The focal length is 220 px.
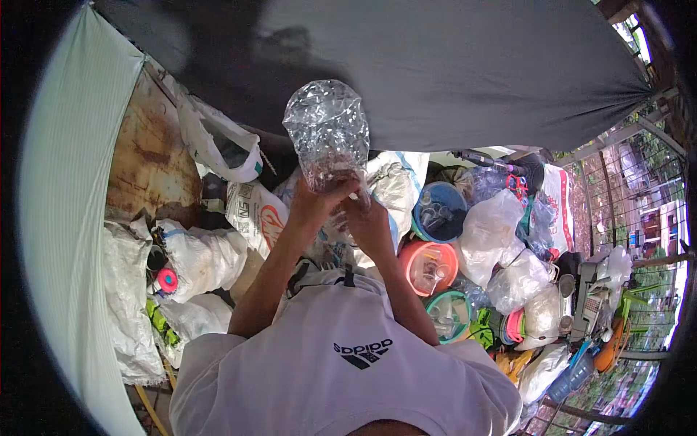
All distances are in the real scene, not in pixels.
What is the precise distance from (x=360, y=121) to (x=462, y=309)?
135.7cm

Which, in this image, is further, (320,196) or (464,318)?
(464,318)

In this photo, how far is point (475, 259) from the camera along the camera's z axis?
1100 mm

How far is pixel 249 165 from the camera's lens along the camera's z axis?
0.722 meters

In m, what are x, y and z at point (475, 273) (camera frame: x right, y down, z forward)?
(0.684, 0.431, 1.192)

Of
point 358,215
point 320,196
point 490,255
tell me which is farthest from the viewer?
point 490,255

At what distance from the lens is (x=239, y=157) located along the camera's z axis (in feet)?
3.674

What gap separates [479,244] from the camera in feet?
3.559

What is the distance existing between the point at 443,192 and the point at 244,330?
4.140ft

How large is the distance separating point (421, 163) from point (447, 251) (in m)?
0.596

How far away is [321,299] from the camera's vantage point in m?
0.397

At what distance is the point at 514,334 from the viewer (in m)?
1.153

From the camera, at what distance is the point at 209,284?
89.2cm

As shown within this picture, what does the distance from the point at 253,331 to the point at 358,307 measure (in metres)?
0.198

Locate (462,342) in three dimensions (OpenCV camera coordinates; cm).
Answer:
(20.0, 27.9, 35.2)

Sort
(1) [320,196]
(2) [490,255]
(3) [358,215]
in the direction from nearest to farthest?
1. (1) [320,196]
2. (3) [358,215]
3. (2) [490,255]

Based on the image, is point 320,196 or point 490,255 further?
point 490,255

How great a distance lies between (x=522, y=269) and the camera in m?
1.156

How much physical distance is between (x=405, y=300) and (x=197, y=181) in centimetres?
140.7

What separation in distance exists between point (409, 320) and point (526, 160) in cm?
173.1

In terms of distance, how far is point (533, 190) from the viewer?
5.006ft

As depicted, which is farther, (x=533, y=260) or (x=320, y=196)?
(x=533, y=260)

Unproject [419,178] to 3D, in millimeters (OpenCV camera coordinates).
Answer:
(283, -125, 1105)
